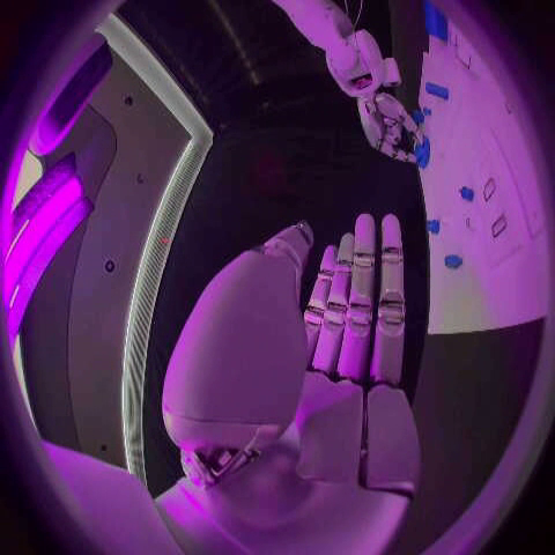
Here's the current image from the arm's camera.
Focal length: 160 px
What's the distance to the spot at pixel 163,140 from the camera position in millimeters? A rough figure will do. 1050
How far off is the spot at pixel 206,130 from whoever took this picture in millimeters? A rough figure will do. 1382
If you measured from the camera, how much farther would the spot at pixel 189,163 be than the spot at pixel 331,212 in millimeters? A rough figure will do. 591
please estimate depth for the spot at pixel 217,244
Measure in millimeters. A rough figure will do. 949
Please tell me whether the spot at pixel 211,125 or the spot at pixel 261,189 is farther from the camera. spot at pixel 211,125
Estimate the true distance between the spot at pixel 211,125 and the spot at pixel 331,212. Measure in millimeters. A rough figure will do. 1779
